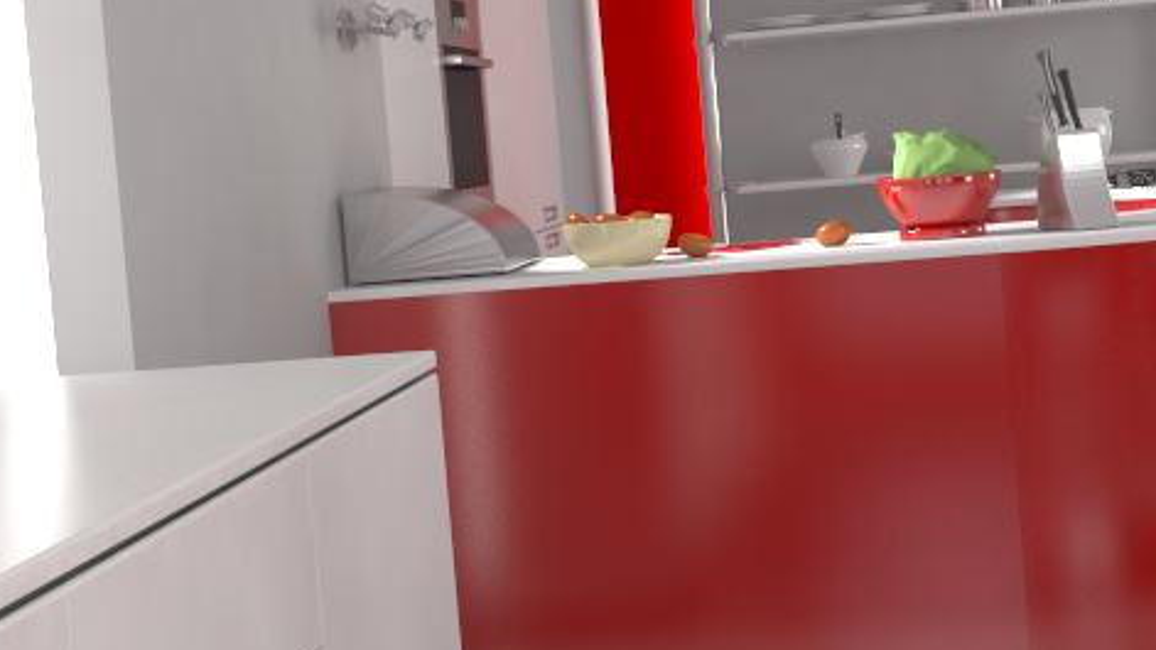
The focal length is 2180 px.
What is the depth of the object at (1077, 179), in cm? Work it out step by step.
Edges: (1078, 130), (1078, 229)
Physical size ≈ 18.1 cm
Size in the image = 229 − 130 = 99 px
Distance from the camera = focal length × physical size ÷ size in the image = 2180 × 18.1 ÷ 99 = 398.6 cm
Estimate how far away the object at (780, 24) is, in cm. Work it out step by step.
Edges: (745, 28), (821, 22)
Physical size ≈ 25.8 cm
Size in the image = √((821 − 745)² + (28 − 22)²) = 76 px
Distance from the camera = focal length × physical size ÷ size in the image = 2180 × 25.8 ÷ 76 = 740.1 cm
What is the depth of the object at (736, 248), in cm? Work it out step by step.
Edges: (661, 252), (811, 241)
Physical size ≈ 29.5 cm
Size in the image = √((811 − 661)² + (252 − 241)²) = 150 px
Distance from the camera = focal length × physical size ÷ size in the image = 2180 × 29.5 ÷ 150 = 428.7 cm
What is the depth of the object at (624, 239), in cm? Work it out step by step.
Edges: (565, 241), (669, 238)
Physical size ≈ 19.4 cm
Size in the image = √((669 − 565)² + (241 − 238)²) = 104 px
Distance from the camera = focal length × physical size ÷ size in the image = 2180 × 19.4 ÷ 104 = 406.7 cm
